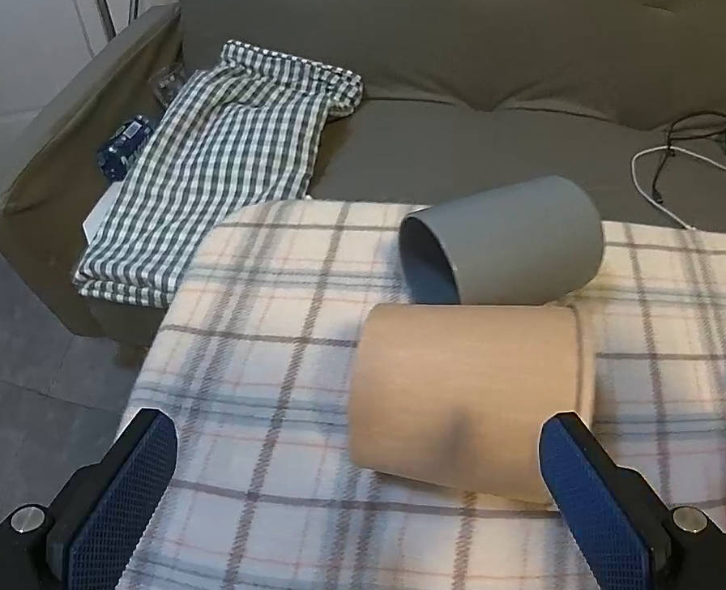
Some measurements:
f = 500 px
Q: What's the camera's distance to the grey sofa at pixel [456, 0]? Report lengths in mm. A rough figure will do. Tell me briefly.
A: Approximately 717 mm.
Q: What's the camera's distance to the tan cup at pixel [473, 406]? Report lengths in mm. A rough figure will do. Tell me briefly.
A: Approximately 170 mm.
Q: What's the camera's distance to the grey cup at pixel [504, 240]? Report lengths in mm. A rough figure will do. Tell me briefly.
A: Approximately 235 mm.
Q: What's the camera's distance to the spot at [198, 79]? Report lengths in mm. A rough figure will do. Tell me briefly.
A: Approximately 724 mm.
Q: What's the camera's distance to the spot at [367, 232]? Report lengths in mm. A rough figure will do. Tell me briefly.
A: Approximately 333 mm.
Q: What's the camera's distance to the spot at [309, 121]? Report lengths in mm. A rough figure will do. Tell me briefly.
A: Approximately 692 mm.
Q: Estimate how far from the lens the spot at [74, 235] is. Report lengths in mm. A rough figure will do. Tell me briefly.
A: 668 mm or so.
